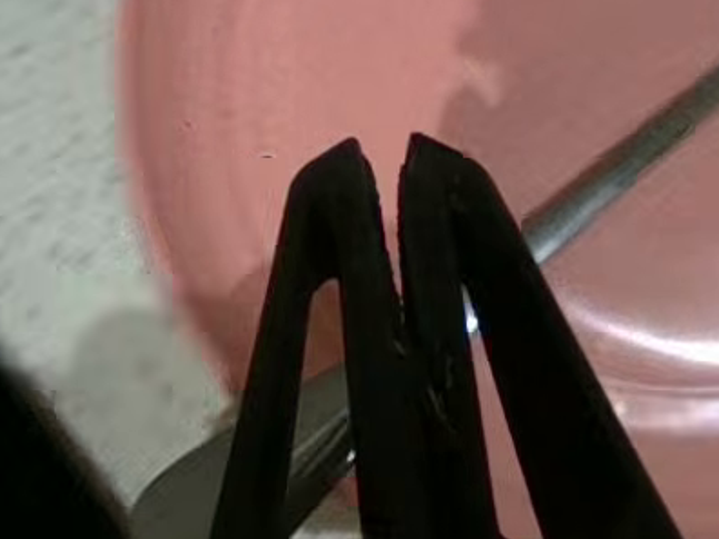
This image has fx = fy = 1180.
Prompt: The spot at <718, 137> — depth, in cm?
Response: 20.9 centimeters

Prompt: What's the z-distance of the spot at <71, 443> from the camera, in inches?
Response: 8.6 inches

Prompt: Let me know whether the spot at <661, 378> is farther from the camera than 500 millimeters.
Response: no

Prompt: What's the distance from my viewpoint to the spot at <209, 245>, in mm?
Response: 207 millimeters

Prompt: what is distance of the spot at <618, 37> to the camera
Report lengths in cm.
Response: 21.5 centimeters

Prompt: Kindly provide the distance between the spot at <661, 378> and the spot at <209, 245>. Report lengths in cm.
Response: 8.1 centimeters

